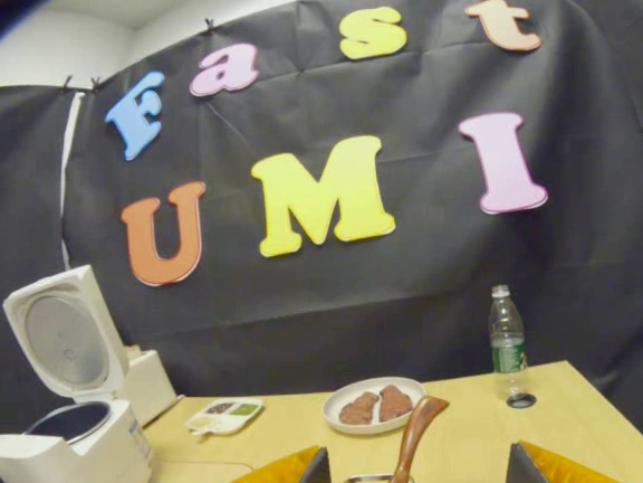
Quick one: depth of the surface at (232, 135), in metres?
Roughly 0.975 m.
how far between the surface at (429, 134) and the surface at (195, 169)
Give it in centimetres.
Roughly 64.7 cm.
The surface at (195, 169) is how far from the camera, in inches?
Roughly 39.1 in.
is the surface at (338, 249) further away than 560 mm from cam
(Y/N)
Y.
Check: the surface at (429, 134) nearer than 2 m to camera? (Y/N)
Y.
